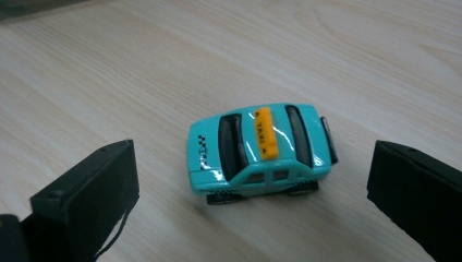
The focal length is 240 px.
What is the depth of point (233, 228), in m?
0.113
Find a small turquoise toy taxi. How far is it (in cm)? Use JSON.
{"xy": [259, 151], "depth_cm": 9.2}
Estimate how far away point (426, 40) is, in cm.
14.8
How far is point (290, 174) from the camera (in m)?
0.094
